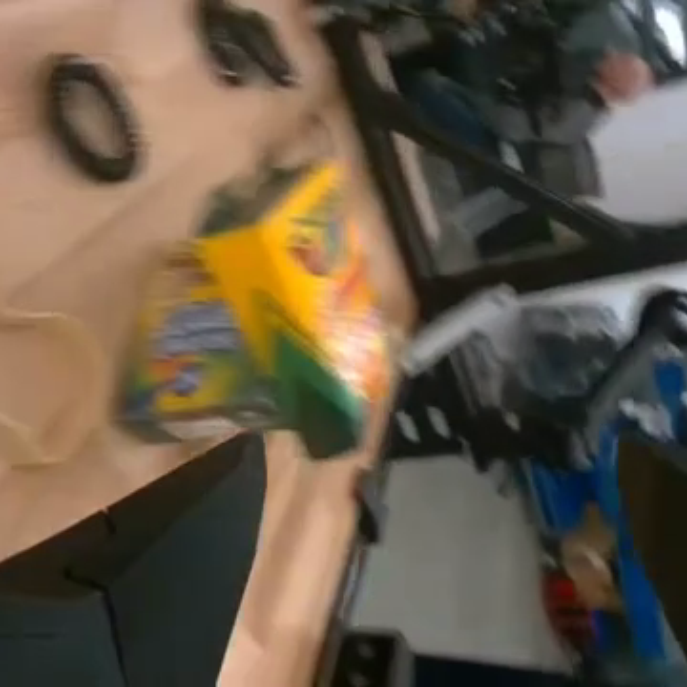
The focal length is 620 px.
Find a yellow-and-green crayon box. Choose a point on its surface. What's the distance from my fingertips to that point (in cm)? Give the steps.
Where the fingertips would meet: pixel (451, 457), depth ≈ 11.0 cm
Yellow-and-green crayon box: pixel (260, 353), depth ≈ 22.5 cm
Forward = object depth − fingertip depth = 22.5 − 11.0 = 11.5 cm
Right of the fingertips ≈ -5.8 cm
Down from the fingertips ≈ -1.7 cm
Distance = √(forward² + right² + down²) = √(11.5² + (-5.8)² + (-1.7)²) = 13.0 cm
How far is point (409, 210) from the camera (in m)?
0.680
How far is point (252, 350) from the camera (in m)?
0.225
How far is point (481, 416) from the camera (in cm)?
82.0
